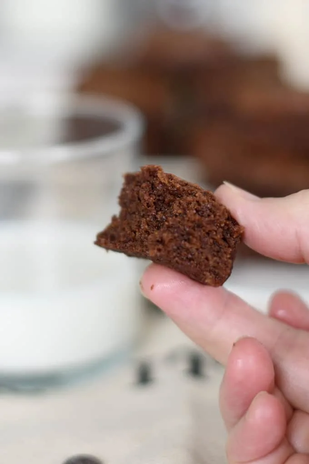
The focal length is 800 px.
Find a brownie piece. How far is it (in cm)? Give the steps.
Location: (174, 227)
Endpoints: (120, 200), (234, 256)
Size in pixels = √((234 - 120)² + (256 - 200)²) = 127 px
True size ≈ 3.3 cm
Depth = focal length × true size / size in pixels = 800 × 3.3 / 127 = 20.8 cm
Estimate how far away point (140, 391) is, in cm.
26.1
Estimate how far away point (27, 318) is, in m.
0.26
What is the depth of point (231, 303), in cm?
22.8
